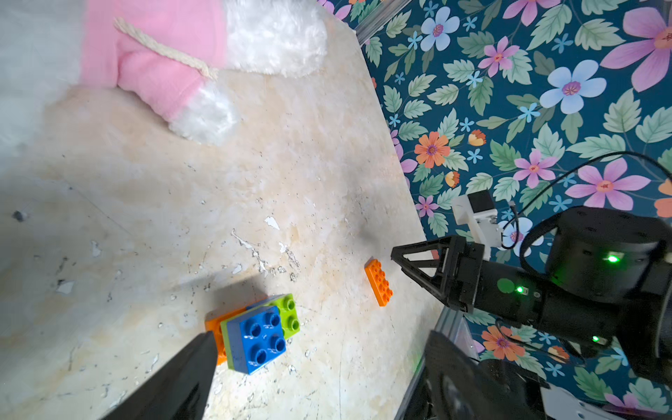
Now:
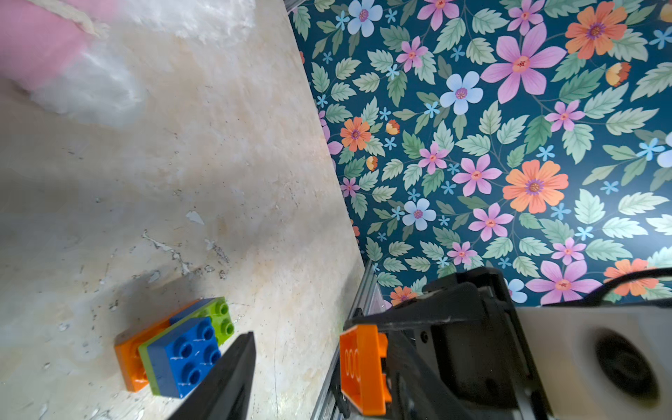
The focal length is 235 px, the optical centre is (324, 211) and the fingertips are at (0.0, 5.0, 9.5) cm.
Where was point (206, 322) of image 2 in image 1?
[273, 311]
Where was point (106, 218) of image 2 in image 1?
[207, 217]
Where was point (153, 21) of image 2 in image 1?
[248, 63]
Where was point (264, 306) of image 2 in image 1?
[330, 315]
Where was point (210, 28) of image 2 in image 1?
[290, 61]
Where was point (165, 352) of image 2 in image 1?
[239, 328]
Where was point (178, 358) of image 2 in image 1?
[249, 337]
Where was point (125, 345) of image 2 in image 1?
[212, 322]
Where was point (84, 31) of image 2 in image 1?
[203, 75]
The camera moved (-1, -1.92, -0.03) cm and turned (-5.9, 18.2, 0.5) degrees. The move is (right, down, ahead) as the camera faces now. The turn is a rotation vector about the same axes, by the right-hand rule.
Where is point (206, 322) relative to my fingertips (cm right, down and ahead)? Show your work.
Match in image 1: (273, 311)
Lens distortion: small
Without the rotation = (273, 311) rotated by (5.9, -18.2, -0.5) degrees = (191, 295)
Parallax in y = 295 - 322 = -27 px
Pixels from centre = 295 - 211 = 84 px
Depth = (focal length × move down - pixels from centre × move ahead) / parallax = (235 × (-1.92) - 84 × (-0.03)) / (-27) = (-451.2 - (-2.52)) / (-27) = -448.68 / (-27) = 16.6 cm
Right of the camera ≈ -8.3 cm
Down from the camera ≈ 7.3 cm
Offset = (right, down, depth) - fingertips = (-8.3, 7.3, 16.6) - (0.0, 5.0, 9.5) = (-8.3, 2.3, 7.1) cm
Is that point where the fingertips would close? no
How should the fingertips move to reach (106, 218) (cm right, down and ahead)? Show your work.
Match in image 1: (207, 217)
Lens distortion: small
Without the rotation = (207, 217) rotated by (5.9, -18.2, -0.5) degrees = (91, 193)
Parallax in y = 193 - 218 = -25 px
Pixels from centre = 193 - 211 = -18 px
Depth = (focal length × move down - pixels from centre × move ahead) / parallax = (235 × (-1.92) - (-18) × (-0.03)) / (-25) = (-451.2 - 0.54) / (-25) = -451.74 / (-25) = 18.1 cm
Right of the camera = (x - centre x) × depth / focal length = (106 - 324) × 18.1 / 235 = -16.8 cm
Down from the camera = (y - centre y) × depth / focal length = (218 - 211) × 18.1 / 235 = 0.5 cm
Offset = (right, down, depth) - fingertips = (-16.8, 0.5, 18.1) - (0.0, 5.0, 9.5) = (-16.8, -4.5, 8.6) cm
Is that point where the fingertips would close? no
